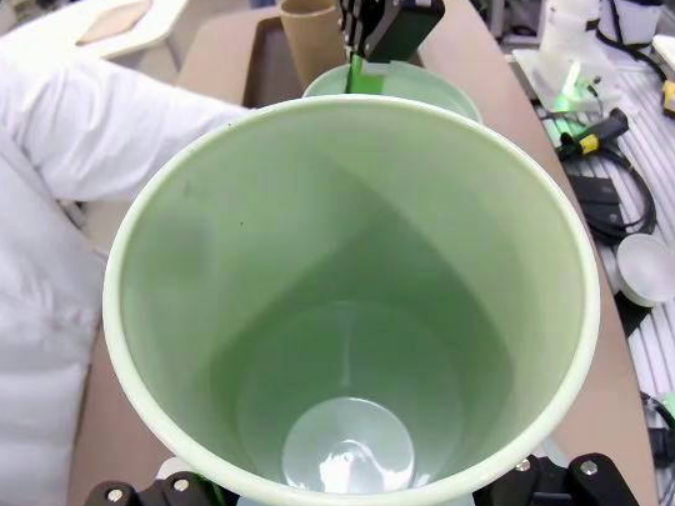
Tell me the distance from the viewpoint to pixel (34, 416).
352 mm.
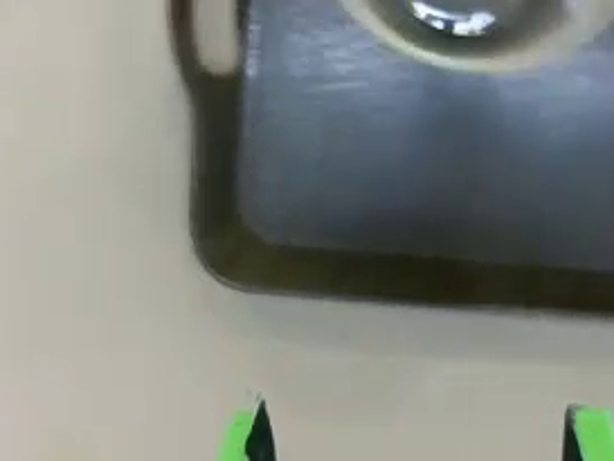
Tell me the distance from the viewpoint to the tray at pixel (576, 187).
379 mm.
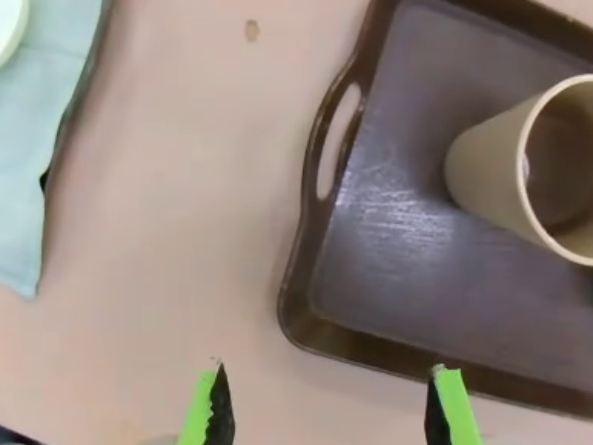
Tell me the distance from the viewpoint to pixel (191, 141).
388 mm.
